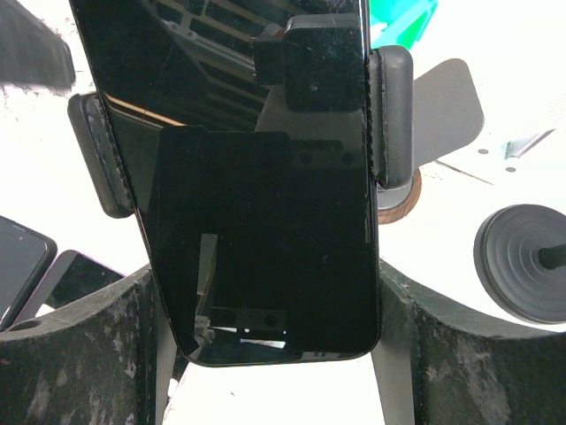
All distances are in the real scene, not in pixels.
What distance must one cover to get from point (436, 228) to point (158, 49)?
30.6 cm

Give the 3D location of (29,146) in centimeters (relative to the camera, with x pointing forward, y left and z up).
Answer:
(32.9, 24.6, 6.6)

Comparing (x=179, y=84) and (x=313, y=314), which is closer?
(x=179, y=84)

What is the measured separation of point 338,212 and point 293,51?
4.3 centimetres

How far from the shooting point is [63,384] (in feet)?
0.214

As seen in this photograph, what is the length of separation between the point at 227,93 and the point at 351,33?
1.31 inches

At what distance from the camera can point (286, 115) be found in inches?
3.47

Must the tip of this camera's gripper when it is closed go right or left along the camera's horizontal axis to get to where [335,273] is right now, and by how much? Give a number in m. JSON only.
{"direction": "right", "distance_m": 0.021}

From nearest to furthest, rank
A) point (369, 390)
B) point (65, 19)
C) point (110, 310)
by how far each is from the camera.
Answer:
1. point (110, 310)
2. point (369, 390)
3. point (65, 19)

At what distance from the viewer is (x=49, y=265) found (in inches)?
11.43

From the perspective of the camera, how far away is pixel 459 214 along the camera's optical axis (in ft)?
1.103

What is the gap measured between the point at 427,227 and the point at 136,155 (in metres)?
0.296

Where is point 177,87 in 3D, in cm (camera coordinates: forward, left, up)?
(8.8, 2.8, 3.2)

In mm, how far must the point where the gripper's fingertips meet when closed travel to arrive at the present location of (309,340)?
45

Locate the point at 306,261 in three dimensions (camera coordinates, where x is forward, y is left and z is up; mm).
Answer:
(102, -6, -14)

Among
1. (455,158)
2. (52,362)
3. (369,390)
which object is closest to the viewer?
(52,362)

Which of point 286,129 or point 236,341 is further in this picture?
point 236,341

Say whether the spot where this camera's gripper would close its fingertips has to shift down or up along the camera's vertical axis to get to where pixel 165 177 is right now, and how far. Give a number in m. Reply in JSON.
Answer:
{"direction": "up", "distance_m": 0.030}

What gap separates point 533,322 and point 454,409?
30.7 cm

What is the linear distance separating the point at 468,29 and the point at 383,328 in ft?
1.441

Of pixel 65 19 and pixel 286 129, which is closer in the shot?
pixel 286 129

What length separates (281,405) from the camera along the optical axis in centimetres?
27.5

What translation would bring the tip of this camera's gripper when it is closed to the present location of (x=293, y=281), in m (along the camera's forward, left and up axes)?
(-0.045, -0.008, 0.000)

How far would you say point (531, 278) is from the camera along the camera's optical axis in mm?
305

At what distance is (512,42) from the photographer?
0.410 metres

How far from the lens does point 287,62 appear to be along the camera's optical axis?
84 mm

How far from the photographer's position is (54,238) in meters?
0.304
